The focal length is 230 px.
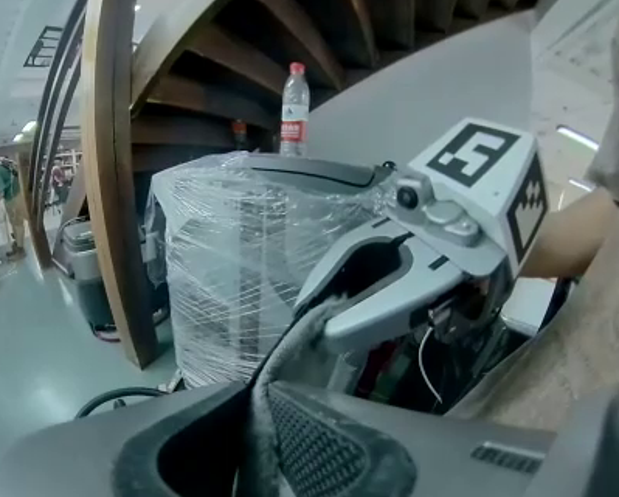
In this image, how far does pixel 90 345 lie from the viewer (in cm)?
95.2

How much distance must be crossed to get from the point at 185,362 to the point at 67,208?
1.419 metres

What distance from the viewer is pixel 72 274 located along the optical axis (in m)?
0.866

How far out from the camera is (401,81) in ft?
4.489

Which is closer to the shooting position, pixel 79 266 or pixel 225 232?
pixel 225 232

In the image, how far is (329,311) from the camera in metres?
0.151

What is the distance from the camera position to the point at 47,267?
1491 mm

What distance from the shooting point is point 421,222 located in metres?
0.171

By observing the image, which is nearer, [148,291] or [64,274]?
[148,291]

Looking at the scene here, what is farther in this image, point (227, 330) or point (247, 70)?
point (247, 70)

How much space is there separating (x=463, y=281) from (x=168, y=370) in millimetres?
1333

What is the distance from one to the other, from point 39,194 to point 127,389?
6.157 ft

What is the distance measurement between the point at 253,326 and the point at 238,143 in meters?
1.044

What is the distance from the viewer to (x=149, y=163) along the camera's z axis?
40.68 inches

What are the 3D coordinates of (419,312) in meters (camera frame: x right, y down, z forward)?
(0.068, 0.038, 0.139)

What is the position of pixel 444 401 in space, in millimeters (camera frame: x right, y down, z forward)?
(398, 407, 561)

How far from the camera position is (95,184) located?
62.3 centimetres
